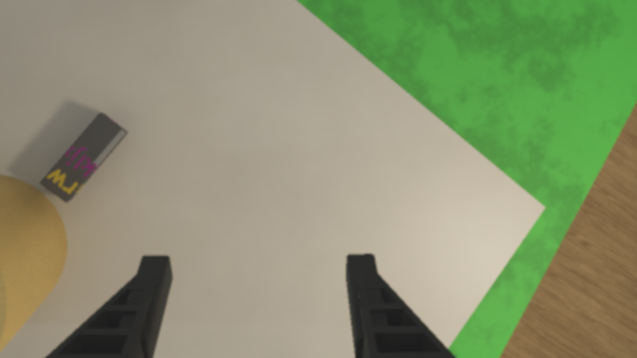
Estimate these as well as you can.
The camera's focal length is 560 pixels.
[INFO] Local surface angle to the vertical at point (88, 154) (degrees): 90
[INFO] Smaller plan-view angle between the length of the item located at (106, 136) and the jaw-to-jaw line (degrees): 50
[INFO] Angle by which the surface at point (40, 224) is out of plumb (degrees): 0
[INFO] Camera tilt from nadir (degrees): 14
